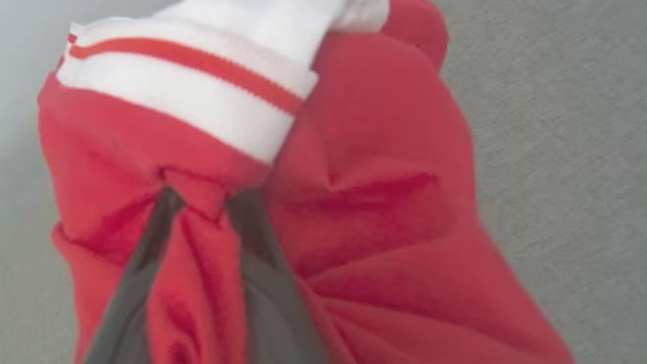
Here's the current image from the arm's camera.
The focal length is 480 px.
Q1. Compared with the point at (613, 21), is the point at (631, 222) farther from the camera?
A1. No.

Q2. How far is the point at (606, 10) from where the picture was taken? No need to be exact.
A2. 32 cm.

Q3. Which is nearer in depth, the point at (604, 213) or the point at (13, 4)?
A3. The point at (604, 213).

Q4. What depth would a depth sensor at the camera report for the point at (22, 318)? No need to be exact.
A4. 29 cm.

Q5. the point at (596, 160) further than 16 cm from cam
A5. Yes.

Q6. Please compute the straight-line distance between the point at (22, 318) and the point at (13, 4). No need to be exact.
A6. 28 cm.

